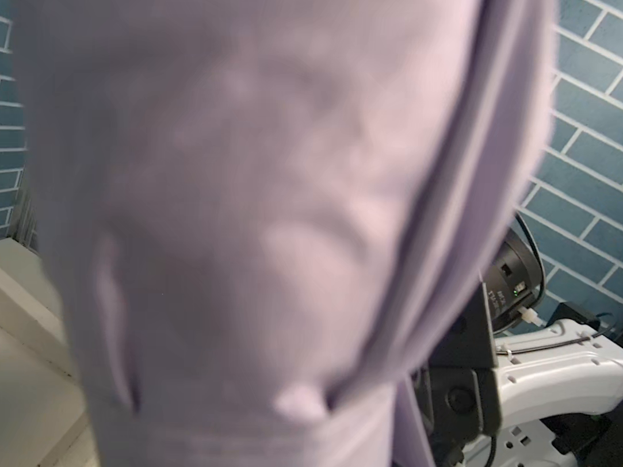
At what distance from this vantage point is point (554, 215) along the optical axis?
2.214ft

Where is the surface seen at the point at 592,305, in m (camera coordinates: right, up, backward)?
(0.437, -0.107, -0.705)

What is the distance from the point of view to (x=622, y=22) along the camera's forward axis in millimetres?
611

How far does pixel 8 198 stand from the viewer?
0.68 metres

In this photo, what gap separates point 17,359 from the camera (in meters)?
0.23

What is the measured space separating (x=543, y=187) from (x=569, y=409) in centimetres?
38.7

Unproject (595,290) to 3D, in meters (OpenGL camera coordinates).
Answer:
(0.438, -0.085, -0.699)

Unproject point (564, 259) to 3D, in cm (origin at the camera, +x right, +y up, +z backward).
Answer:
(39.0, -3.9, -69.2)

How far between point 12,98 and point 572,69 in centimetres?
86.9

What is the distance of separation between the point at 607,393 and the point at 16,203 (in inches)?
36.07

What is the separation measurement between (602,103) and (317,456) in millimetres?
736

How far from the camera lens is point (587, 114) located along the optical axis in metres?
0.64

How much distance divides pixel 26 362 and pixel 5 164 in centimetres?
59.1

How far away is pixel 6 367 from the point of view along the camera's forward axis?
0.22m

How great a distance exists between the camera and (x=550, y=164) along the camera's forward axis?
0.66 metres

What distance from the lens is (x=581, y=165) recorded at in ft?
2.15

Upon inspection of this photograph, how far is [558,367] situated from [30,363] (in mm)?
392

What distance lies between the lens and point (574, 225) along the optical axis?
26.59 inches
